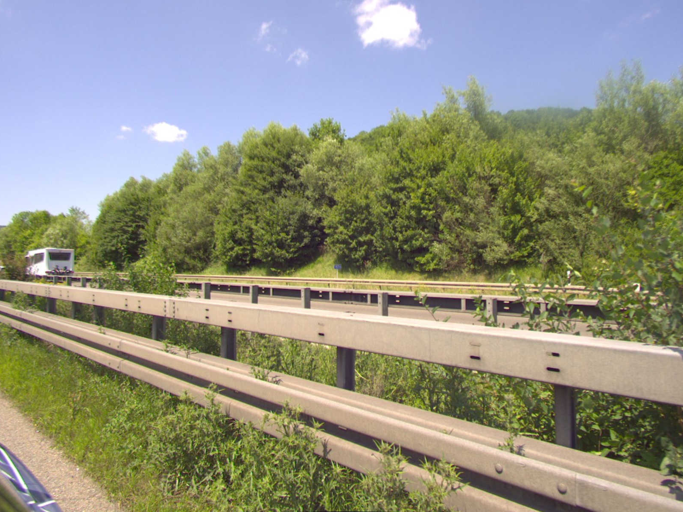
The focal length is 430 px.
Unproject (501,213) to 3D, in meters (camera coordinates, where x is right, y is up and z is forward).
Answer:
(9.89, 2.52, 26.12)

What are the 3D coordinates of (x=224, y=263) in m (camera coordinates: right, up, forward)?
(-11.29, -0.76, 41.25)

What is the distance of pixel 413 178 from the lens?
3008cm

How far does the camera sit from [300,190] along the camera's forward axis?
39013mm

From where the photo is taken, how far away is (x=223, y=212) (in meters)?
40.9

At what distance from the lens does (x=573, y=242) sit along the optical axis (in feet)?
69.9

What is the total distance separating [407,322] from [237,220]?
102 feet

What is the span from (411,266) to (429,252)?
5.76 feet

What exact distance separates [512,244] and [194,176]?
4452 centimetres

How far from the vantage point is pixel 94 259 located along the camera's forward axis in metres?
65.3

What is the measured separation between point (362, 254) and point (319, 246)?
33.8 ft

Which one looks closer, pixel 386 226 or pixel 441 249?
pixel 441 249

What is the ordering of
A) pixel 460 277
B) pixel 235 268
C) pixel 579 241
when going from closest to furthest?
pixel 579 241
pixel 460 277
pixel 235 268

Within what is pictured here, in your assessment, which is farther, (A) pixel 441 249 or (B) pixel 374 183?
(B) pixel 374 183

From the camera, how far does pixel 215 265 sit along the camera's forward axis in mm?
44495

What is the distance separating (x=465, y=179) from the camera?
80.9ft

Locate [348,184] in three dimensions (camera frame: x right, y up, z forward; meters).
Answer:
(0.52, 5.45, 33.13)

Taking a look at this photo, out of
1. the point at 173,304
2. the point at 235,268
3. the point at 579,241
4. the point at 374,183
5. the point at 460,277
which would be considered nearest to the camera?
the point at 173,304

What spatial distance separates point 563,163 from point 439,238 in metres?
8.28

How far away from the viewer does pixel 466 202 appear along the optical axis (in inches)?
915

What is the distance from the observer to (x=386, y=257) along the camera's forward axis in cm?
3148

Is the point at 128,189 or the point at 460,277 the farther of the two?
the point at 128,189

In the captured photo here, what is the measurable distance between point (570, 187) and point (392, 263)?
39.3ft
